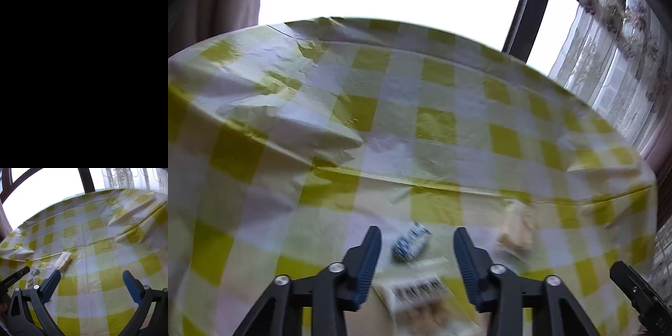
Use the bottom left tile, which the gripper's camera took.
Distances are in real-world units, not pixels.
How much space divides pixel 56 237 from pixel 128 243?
284mm

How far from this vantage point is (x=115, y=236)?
246 millimetres

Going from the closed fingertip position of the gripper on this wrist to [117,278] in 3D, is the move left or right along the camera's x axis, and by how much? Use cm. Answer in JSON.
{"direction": "right", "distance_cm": 6.1}

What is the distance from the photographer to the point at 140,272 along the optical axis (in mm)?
150

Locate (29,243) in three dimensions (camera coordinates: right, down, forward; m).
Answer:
(-0.309, -0.047, 0.368)

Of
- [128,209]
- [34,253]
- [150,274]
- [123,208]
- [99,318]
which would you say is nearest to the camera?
[99,318]

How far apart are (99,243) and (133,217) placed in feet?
0.493

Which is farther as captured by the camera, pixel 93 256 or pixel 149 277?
pixel 93 256

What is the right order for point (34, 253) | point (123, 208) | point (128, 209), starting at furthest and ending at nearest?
1. point (34, 253)
2. point (123, 208)
3. point (128, 209)

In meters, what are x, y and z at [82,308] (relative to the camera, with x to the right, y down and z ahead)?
(-0.007, 0.120, 0.140)

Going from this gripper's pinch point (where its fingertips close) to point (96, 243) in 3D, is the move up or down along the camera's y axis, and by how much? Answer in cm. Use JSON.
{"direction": "up", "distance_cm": 6.0}

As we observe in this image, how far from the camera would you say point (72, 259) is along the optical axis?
9.74 inches

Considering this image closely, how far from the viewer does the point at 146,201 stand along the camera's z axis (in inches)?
6.54

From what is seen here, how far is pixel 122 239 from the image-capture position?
22.6cm

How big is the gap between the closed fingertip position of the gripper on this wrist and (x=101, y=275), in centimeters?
6.4

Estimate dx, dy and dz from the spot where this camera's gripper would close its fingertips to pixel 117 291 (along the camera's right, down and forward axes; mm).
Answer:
(54, 50, 15)

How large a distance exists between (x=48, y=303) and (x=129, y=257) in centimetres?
24.8

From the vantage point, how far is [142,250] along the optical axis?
7.09 inches

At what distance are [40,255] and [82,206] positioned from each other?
12.01 inches

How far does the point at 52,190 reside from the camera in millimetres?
450

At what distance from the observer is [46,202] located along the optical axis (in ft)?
1.679

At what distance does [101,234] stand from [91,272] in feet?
0.464

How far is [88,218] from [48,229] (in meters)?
0.208

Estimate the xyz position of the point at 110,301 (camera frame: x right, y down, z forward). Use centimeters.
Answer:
(5.1, 10.2, 13.3)

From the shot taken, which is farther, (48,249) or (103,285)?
(48,249)

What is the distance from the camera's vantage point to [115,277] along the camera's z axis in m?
0.166

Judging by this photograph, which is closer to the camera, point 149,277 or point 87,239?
point 149,277
